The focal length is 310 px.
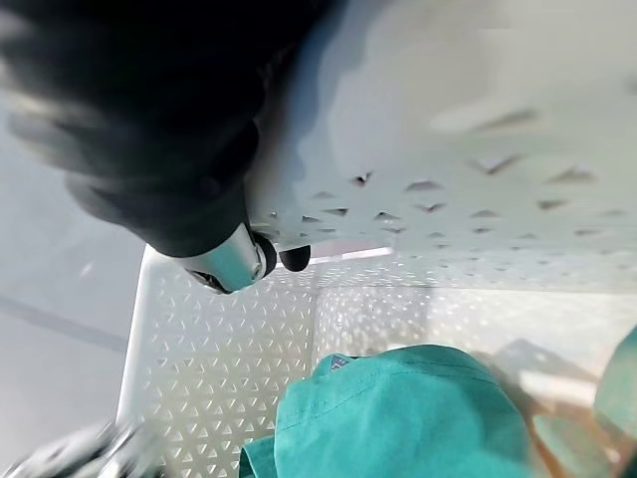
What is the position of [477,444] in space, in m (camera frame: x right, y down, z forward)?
(0.079, 0.087, 0.143)

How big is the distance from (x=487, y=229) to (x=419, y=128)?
53mm

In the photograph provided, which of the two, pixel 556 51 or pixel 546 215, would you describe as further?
pixel 546 215

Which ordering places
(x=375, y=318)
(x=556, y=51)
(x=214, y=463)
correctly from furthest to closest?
(x=375, y=318), (x=214, y=463), (x=556, y=51)

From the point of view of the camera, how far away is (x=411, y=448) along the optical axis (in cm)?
15.3

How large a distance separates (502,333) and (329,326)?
0.157 meters

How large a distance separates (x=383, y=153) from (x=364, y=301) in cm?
24.1

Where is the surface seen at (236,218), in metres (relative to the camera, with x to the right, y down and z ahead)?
(-0.017, -0.009, 0.081)

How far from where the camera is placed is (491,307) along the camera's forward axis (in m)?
0.215

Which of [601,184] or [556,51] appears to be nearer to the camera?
[556,51]

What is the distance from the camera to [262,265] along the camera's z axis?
0.329 feet

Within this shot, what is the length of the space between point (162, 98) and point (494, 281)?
0.186 meters

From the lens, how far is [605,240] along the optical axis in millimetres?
86

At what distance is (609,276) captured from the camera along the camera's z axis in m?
0.127

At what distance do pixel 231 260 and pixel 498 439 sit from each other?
0.490 ft

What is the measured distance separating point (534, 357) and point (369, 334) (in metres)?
0.127

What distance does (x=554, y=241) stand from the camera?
0.315 feet

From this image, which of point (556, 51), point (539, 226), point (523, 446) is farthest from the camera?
point (523, 446)

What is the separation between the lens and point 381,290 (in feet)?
0.922

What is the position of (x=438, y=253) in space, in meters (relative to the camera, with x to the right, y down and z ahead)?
(0.055, 0.000, 0.127)

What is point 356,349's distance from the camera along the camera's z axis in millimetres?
294

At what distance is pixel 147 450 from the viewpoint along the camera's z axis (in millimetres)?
189
